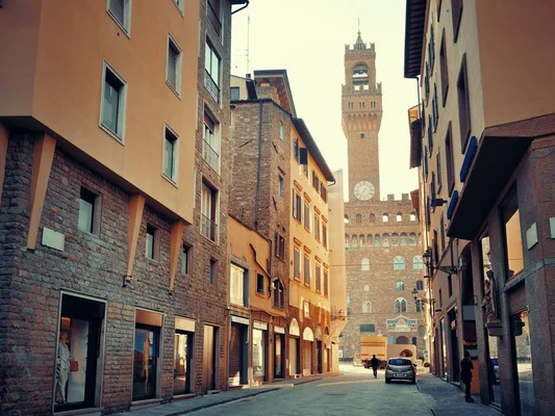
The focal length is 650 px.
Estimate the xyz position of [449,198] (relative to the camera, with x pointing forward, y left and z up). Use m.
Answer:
(20.14, -5.32, 0.31)

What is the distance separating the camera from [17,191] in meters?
11.7

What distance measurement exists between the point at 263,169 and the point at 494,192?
19.3m

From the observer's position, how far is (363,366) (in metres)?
68.0

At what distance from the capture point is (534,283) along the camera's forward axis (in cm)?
1109

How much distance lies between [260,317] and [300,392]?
6.23 m

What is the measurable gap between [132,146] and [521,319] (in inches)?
379

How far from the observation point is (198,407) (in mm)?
17238

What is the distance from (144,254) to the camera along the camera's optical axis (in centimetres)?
1728

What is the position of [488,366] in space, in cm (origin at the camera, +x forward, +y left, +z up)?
(1720, -559, -420)

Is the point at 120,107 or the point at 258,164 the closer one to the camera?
the point at 120,107

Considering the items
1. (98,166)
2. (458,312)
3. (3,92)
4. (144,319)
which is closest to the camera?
(3,92)

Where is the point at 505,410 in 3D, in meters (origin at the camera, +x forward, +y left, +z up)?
(14.59, -5.11, -4.54)

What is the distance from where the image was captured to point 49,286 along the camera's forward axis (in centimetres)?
1246

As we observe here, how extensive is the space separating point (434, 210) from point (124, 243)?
1785 cm

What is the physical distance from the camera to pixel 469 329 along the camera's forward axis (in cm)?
2313

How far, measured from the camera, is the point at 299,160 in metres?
39.7

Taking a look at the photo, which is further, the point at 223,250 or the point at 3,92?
the point at 223,250

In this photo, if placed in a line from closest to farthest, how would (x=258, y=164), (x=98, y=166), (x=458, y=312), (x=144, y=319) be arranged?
(x=98, y=166) < (x=144, y=319) < (x=458, y=312) < (x=258, y=164)

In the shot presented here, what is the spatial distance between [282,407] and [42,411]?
289 inches

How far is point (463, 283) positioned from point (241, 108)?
16658 millimetres

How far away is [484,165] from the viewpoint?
41.0 feet

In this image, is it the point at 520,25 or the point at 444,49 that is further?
the point at 444,49
